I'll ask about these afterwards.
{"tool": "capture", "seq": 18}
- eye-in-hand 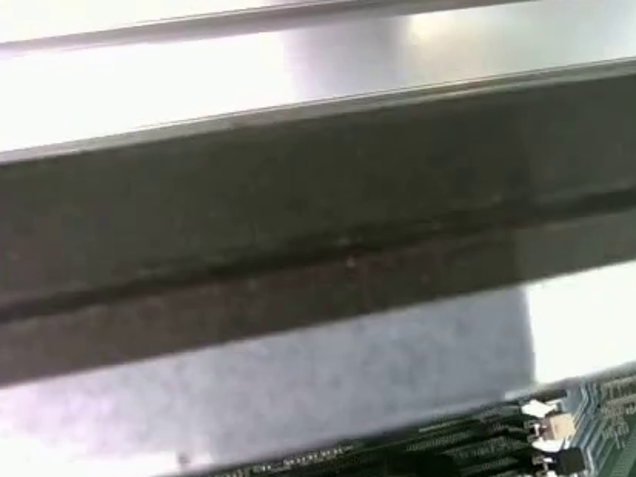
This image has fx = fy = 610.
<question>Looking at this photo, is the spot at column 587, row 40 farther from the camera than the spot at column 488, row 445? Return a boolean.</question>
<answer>True</answer>
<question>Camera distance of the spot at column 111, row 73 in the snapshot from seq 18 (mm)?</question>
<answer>About 222 millimeters.</answer>
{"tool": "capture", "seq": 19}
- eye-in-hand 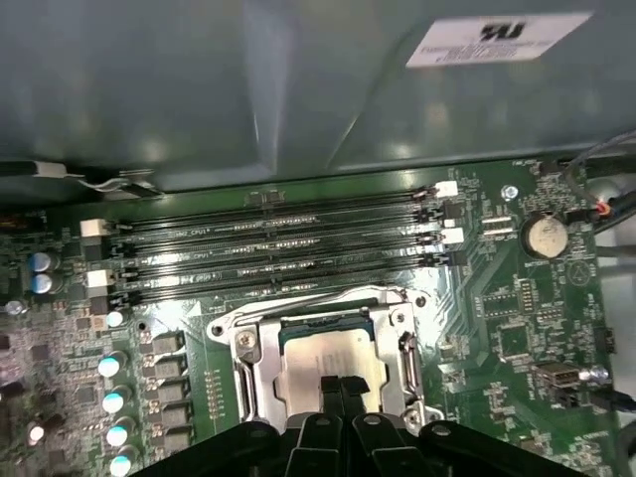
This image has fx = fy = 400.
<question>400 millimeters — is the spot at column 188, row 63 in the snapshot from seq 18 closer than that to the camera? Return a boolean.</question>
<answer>True</answer>
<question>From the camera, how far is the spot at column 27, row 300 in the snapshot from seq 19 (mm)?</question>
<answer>About 166 millimeters.</answer>
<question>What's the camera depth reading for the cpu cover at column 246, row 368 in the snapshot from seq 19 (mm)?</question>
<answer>About 172 millimeters.</answer>
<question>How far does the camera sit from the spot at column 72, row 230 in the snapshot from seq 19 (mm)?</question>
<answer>About 170 millimeters.</answer>
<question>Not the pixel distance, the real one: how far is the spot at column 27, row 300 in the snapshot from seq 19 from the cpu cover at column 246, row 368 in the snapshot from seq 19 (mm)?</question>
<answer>About 98 millimeters.</answer>
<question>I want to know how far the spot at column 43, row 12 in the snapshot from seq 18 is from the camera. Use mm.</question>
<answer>About 226 millimeters.</answer>
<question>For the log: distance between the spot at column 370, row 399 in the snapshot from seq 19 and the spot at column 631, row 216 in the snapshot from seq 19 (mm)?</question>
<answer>About 171 millimeters.</answer>
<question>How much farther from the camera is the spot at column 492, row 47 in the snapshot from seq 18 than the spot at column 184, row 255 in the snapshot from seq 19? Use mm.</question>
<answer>57 millimeters.</answer>
